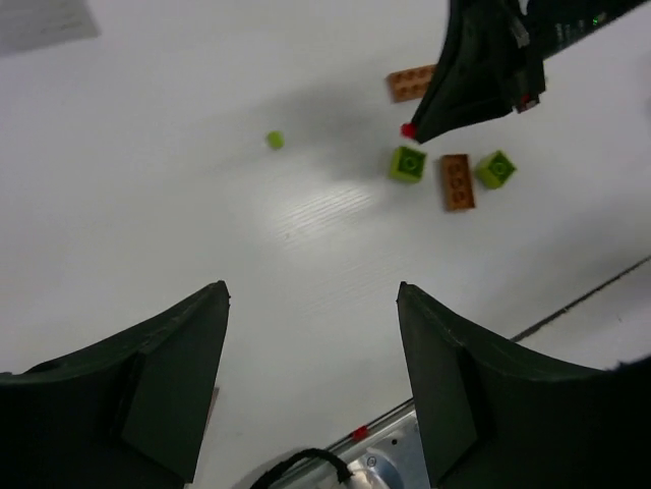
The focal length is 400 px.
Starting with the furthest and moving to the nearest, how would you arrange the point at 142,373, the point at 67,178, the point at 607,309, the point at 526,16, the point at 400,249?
1. the point at 607,309
2. the point at 400,249
3. the point at 67,178
4. the point at 526,16
5. the point at 142,373

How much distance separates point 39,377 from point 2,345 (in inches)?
14.07

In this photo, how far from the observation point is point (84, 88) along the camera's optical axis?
1.208 feet

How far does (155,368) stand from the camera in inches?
3.54

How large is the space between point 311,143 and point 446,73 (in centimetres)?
15.7

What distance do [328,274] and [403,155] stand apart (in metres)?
0.151

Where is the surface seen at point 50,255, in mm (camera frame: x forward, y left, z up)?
(349, 247, -9)

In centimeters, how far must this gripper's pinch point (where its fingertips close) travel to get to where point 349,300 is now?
26.9

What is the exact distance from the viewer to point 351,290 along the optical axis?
1.364 feet

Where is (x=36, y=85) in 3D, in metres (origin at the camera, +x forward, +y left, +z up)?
(0.358, 0.266, 0.145)

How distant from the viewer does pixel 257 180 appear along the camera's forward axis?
40.1cm

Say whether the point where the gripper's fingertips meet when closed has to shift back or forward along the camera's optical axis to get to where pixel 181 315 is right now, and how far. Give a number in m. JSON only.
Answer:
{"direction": "back", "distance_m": 0.038}

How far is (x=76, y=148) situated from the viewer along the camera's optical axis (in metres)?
0.362

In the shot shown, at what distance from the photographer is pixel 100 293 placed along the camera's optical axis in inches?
14.03

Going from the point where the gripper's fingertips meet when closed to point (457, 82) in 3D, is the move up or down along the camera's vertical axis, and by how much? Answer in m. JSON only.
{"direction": "up", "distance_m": 0.142}

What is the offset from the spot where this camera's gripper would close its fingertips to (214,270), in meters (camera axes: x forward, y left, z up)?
(0.234, 0.104, -0.006)

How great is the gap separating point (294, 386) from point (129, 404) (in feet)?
1.091

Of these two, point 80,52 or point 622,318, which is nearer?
point 80,52

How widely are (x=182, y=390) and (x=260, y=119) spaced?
34.6cm

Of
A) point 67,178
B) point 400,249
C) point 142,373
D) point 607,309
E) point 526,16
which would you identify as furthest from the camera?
point 607,309

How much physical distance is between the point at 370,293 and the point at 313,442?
0.158 meters

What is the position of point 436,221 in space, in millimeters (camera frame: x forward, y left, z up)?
(447, -121, 26)

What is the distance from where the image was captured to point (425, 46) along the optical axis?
46.5cm

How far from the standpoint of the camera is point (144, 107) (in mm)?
380

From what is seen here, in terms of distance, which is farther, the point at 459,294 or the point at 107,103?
the point at 459,294

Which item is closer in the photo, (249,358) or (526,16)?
(526,16)

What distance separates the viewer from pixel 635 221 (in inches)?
20.50
